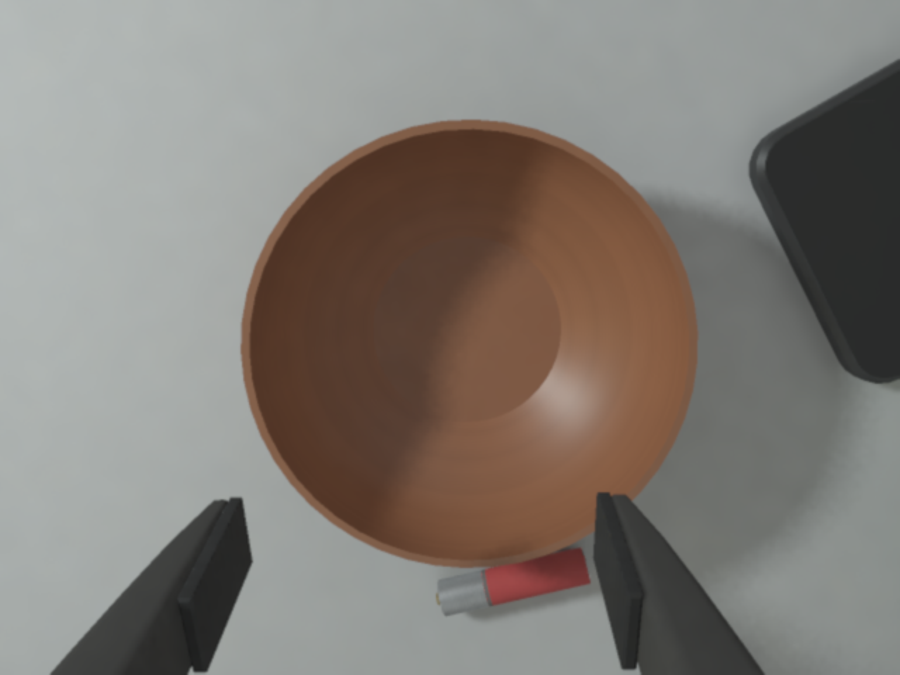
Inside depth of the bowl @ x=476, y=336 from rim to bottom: 3.4 cm
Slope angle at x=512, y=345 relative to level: 0°
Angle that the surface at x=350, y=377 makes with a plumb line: 52°
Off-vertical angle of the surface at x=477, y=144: 21°
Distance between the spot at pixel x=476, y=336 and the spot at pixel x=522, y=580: 7.2 cm
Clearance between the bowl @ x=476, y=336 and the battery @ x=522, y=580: 2.7 cm
